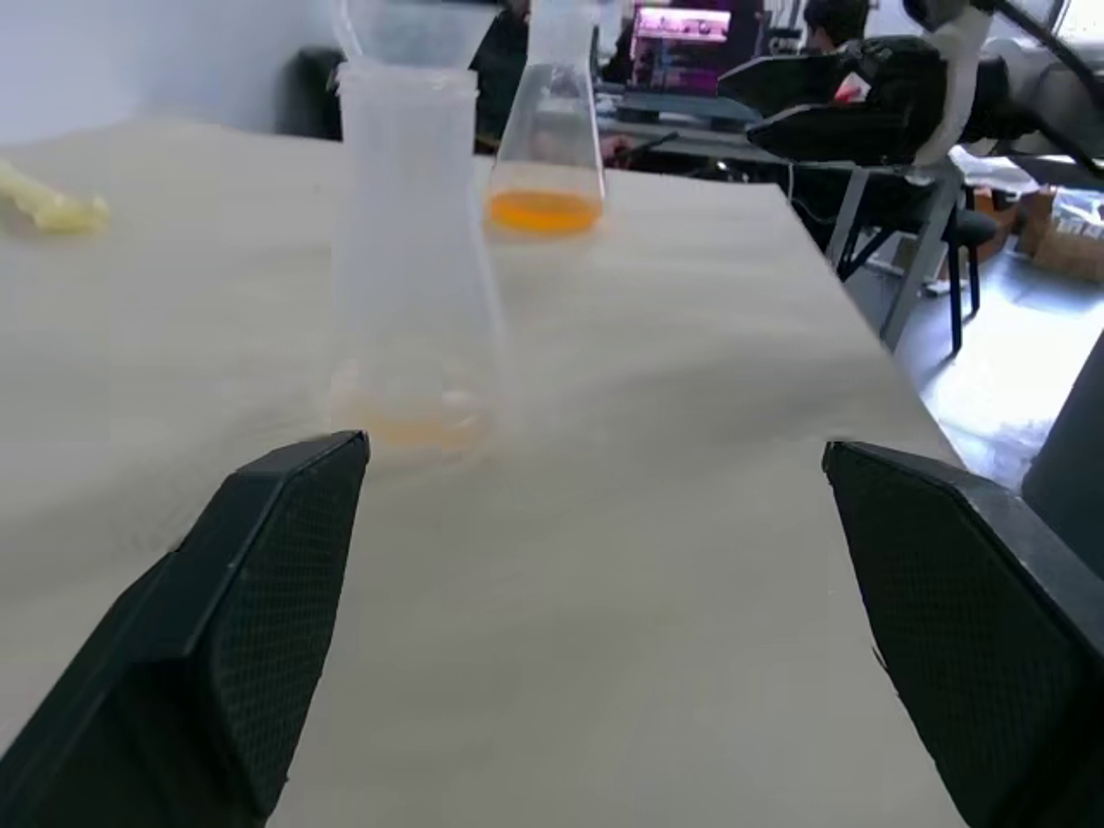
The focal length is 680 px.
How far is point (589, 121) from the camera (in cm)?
50.1
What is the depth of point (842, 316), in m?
0.438
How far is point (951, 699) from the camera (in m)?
0.071
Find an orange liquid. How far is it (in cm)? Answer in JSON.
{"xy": [535, 211], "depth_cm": 52.5}
